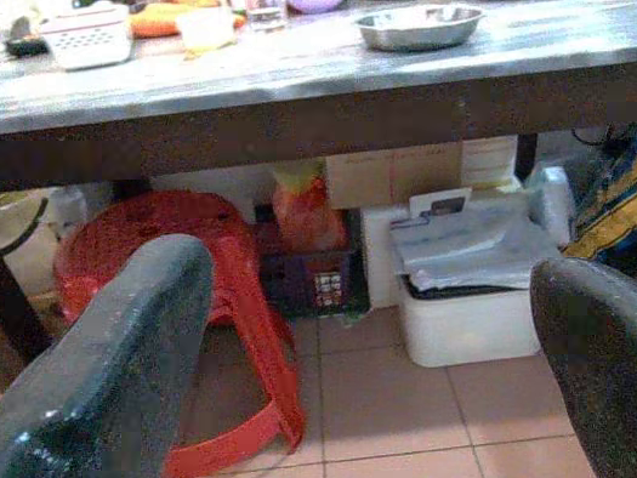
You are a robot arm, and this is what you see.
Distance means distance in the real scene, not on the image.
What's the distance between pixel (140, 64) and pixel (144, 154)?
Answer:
The distance is about 198mm.
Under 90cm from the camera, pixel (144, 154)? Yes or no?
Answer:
yes
